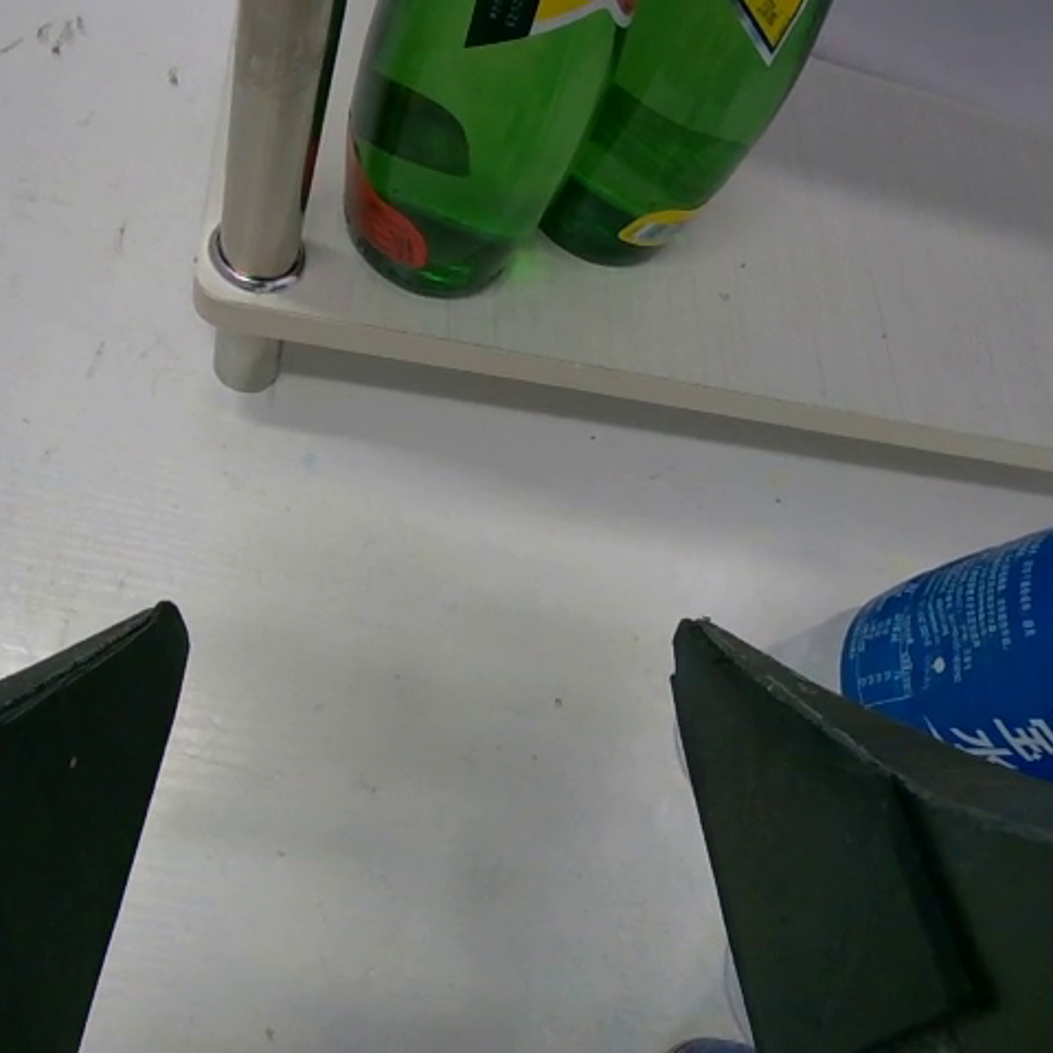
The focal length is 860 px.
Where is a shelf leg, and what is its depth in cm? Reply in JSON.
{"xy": [246, 360], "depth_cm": 31.3}
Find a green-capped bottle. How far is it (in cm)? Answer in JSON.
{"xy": [479, 93], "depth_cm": 21.5}
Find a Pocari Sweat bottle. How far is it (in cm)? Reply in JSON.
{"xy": [1021, 652], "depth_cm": 19.2}
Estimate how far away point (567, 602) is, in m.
0.336
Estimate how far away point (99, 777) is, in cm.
11.6
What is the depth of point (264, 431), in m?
0.326
